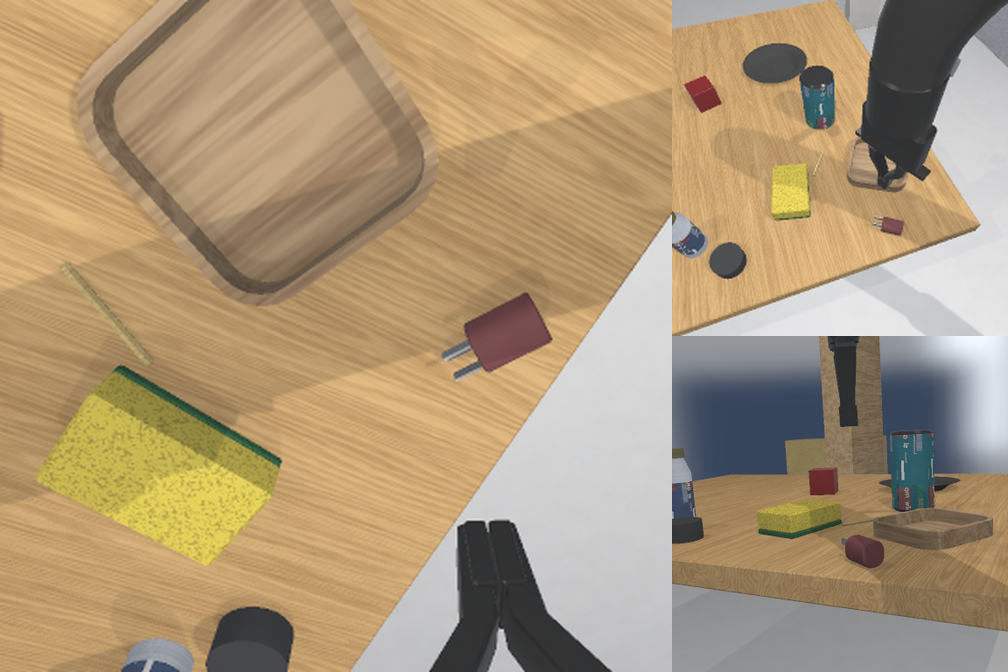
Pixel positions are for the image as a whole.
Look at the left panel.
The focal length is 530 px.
the sponge seen at (161, 467) approach depth from the gripper tips (centimetres): 10.2
the cap seen at (250, 642) separation from fingertips (centimetres): 25.4
the tray seen at (257, 136) vs the driver bit seen at (107, 314) nearest fingers: tray
the sponge seen at (161, 467) lateral offset from the jaws (centimetres; use signs: + is left): 14.0
